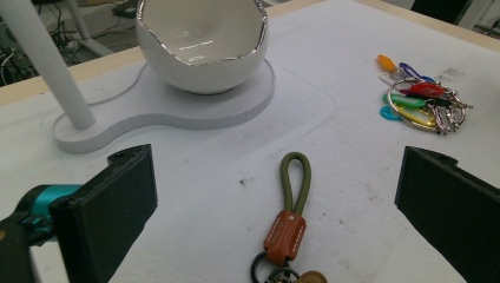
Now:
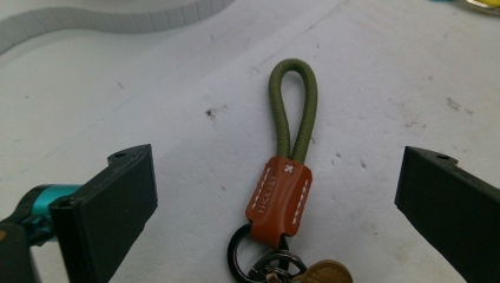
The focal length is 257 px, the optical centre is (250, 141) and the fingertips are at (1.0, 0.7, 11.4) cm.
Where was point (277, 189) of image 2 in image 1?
[284, 229]
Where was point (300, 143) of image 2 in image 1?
[299, 203]
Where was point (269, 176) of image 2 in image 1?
[279, 222]
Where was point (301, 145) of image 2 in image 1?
[299, 204]
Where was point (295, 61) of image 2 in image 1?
[297, 153]
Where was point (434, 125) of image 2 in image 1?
[389, 199]
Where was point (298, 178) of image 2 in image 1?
[297, 224]
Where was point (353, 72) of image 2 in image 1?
[335, 162]
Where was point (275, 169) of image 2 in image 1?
[282, 217]
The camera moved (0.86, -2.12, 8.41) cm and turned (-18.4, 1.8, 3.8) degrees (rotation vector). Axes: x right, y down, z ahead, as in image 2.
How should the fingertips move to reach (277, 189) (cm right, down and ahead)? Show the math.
Match in image 1: (284, 229)
Lens distortion: small
Without the rotation = (284, 229) rotated by (18.4, -1.8, -3.8) degrees = (277, 141)
Disparity in y = 141 - 189 = -48 px
Pixels from centre = 141 - 141 = 0 px
Depth = (focal length · move down - pixels from centre · move ahead) / disparity = (257 · (-2.12) - 0 · 8.41) / (-48) = (-544.84 - 0) / (-48) = -544.84 / (-48) = 11.4 cm
Right of the camera = (x - centre x) · depth / focal length = (277 - 250) · 11.4 / 257 = 1.2 cm
Down from the camera = (y - centre y) · depth / focal length = (189 - 141) · 11.4 / 257 = 2.1 cm
Offset = (right, down, depth) - fingertips = (1.2, 2.1, 11.4) - (1.0, 0.7, 11.4) = (0.2, 1.4, 0.0) cm
Between the fingers? maybe
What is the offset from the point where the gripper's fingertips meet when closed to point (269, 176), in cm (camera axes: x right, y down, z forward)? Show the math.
Match in image 1: (279, 222)
Lens distortion: small
Without the rotation = (279, 222) rotated by (18.4, -1.8, -3.8) degrees = (272, 135)
Disparity in y = 135 - 176 = -41 px
Pixels from centre = 135 - 141 = -6 px
Depth = (focal length · move down - pixels from centre · move ahead) / disparity = (257 · (-2.12) - (-6) · 8.41) / (-41) = (-544.84 - (-50.46)) / (-41) = -494.38 / (-41) = 12.1 cm
Right of the camera = (x - centre x) · depth / focal length = (269 - 250) · 12.1 / 257 = 0.9 cm
Down from the camera = (y - centre y) · depth / focal length = (176 - 141) · 12.1 / 257 = 1.6 cm
Offset = (right, down, depth) - fingertips = (0.9, 1.6, 12.1) - (1.0, 0.7, 11.4) = (-0.1, 0.9, 0.7) cm
Between the fingers? maybe
